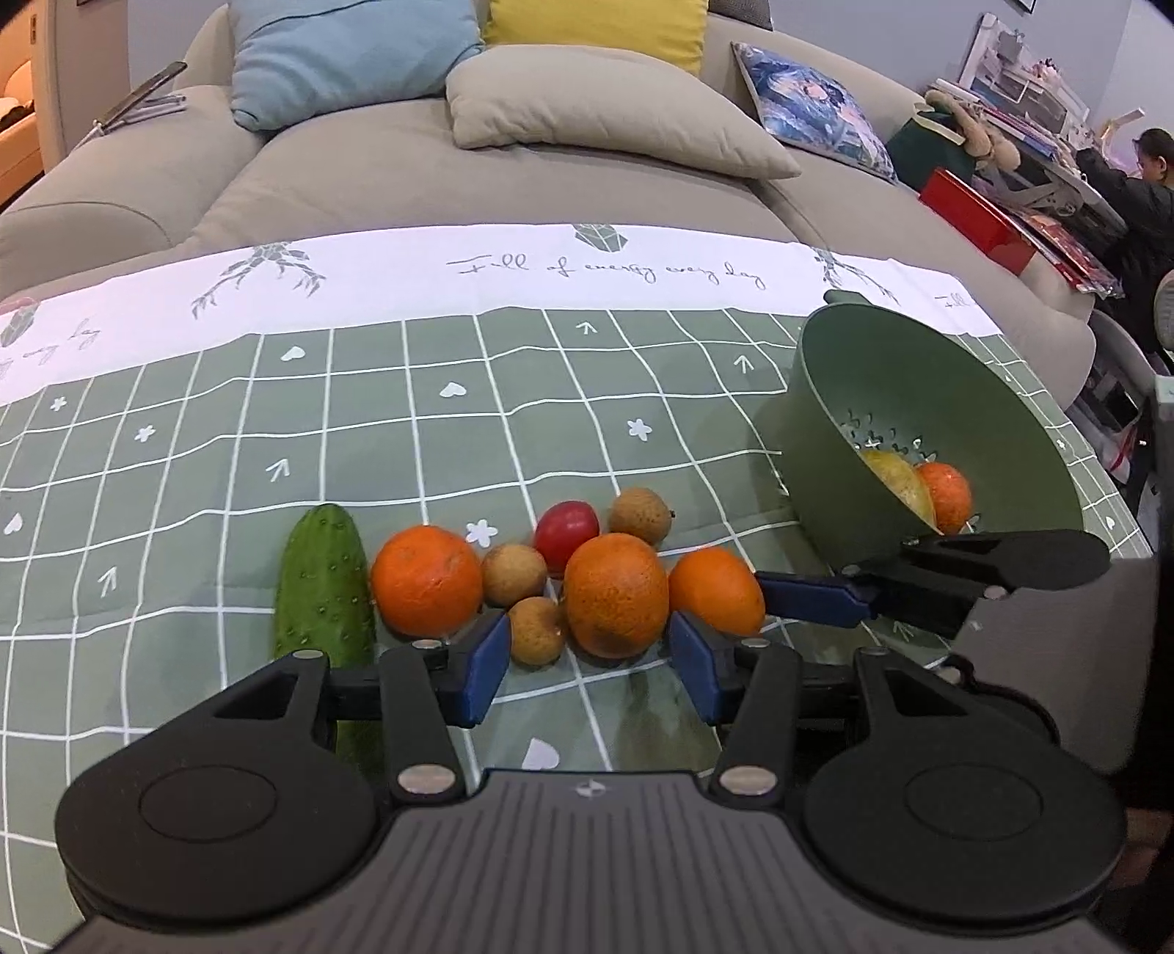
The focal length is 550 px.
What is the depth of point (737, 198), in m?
0.604
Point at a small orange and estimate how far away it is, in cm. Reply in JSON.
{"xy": [425, 574], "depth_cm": 18.7}
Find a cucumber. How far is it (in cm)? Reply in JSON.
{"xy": [323, 607], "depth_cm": 17.0}
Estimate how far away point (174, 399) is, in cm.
25.4
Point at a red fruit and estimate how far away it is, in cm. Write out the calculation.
Position in the image: (569, 525)
Endpoints: (542, 554), (590, 504)
Span in the image = sqrt((590 - 542)^2 + (554 - 504)^2) = 69 px
Physical span ≈ 2.9 cm
Distance from the camera = focal length * physical span / span in the image = 550 * 2.9 / 69 = 23.1 cm
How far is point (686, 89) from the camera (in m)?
0.616
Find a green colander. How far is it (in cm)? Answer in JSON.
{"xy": [878, 379], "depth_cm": 31.9}
